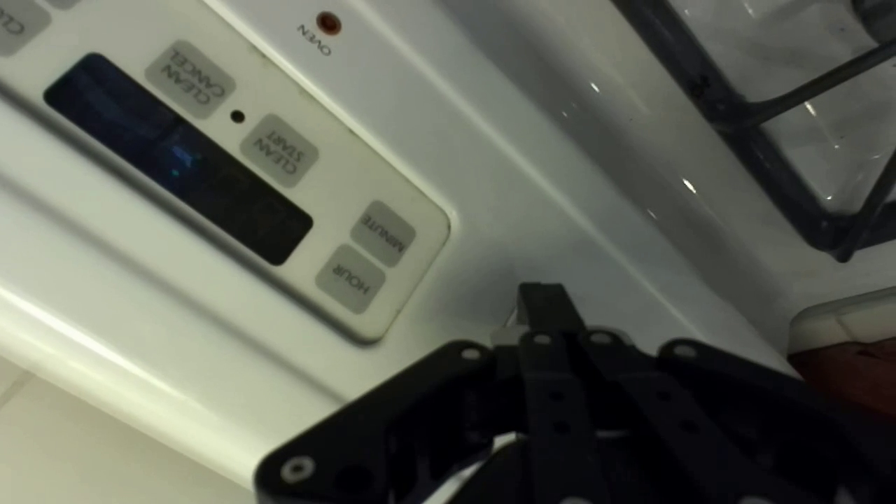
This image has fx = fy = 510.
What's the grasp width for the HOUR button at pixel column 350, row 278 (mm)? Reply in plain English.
The width of the HOUR button at pixel column 350, row 278 is 18 mm.
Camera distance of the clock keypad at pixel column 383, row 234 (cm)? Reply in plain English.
The depth of the clock keypad at pixel column 383, row 234 is 16.5 cm.
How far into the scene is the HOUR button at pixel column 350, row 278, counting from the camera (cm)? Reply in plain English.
The z-distance from the camera to the HOUR button at pixel column 350, row 278 is 15.9 cm.
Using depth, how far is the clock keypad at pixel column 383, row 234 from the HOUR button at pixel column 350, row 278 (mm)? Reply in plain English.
The estimated distance from the HOUR button at pixel column 350, row 278 to the clock keypad at pixel column 383, row 234 is 18 mm.
